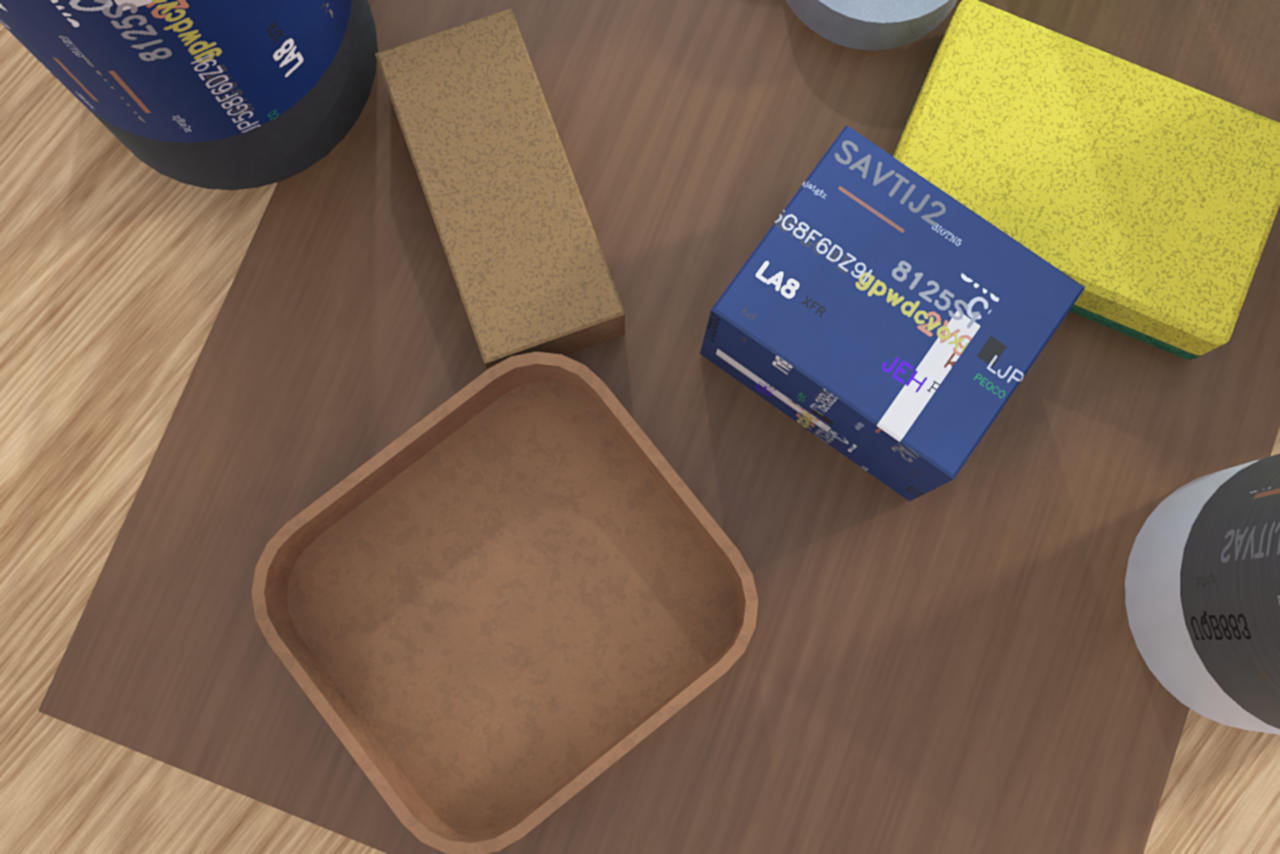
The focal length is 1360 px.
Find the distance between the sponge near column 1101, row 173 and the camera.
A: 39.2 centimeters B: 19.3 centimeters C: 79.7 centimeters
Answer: A: 39.2 centimeters
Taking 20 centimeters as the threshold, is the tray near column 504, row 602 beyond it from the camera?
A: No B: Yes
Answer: B: Yes
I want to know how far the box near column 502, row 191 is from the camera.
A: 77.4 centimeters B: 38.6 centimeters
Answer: B: 38.6 centimeters
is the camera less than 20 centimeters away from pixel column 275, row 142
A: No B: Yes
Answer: A: No
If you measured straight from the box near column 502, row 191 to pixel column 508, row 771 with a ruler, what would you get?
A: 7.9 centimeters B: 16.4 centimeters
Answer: B: 16.4 centimeters
